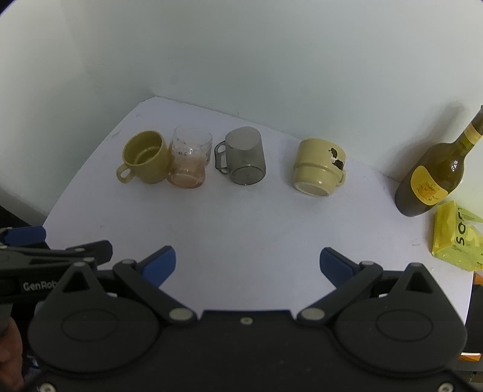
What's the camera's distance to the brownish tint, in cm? The depth is 39.7 centimeters.
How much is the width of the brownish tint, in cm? Something like 7.2 centimeters.
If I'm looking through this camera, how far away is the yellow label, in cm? Its depth is about 26.9 centimeters.
